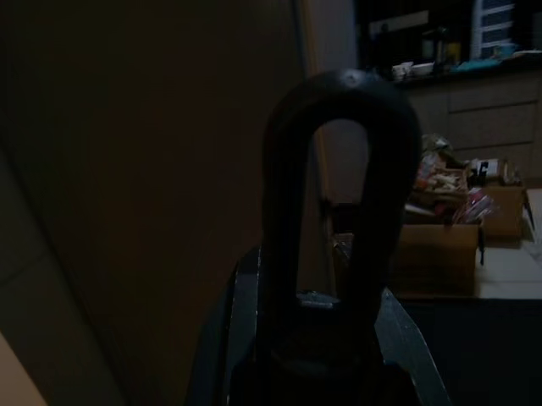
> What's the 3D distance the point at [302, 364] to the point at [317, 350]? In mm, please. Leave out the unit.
4
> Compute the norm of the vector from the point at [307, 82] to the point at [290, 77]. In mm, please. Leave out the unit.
342
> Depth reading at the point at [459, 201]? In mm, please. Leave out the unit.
1419
